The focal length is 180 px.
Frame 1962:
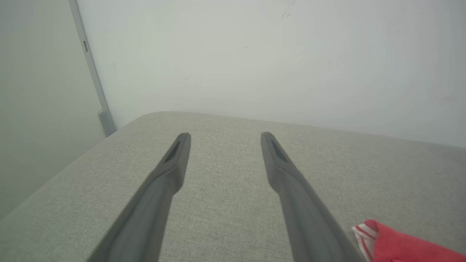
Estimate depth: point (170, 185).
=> The depth is 7.6 centimeters.
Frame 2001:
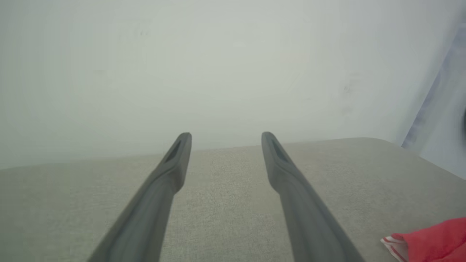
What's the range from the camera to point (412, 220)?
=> Its depth is about 25.8 centimeters.
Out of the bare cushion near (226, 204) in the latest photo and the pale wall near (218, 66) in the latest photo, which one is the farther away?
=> Looks like the pale wall.
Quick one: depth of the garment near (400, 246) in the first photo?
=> 16.7 centimeters or so.
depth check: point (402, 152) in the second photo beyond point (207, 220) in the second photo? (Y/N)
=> Y
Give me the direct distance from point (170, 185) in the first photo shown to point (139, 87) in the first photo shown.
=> I'd say 76.6 centimeters.
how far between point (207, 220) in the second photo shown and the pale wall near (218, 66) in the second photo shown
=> My estimate is 41.8 centimeters.
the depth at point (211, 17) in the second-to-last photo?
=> Point (211, 17) in the second-to-last photo sits about 54.8 centimeters away.
